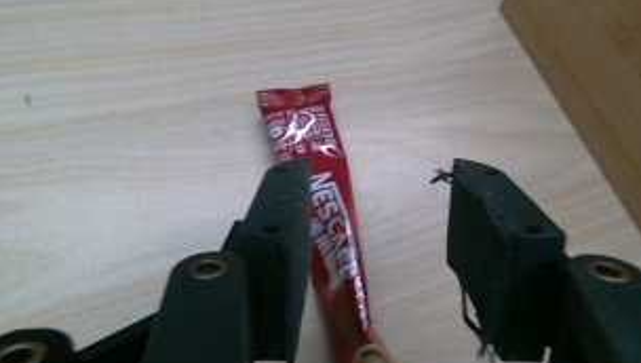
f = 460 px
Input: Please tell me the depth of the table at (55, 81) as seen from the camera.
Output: 17.6 centimeters.
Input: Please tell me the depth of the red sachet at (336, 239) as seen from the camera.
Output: 12.4 centimeters.
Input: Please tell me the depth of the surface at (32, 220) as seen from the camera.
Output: 14.7 centimeters.
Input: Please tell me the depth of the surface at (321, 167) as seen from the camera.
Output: 14.3 centimeters.
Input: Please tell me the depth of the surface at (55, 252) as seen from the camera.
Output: 14.3 centimeters.
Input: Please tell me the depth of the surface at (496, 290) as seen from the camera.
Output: 7.5 centimeters.
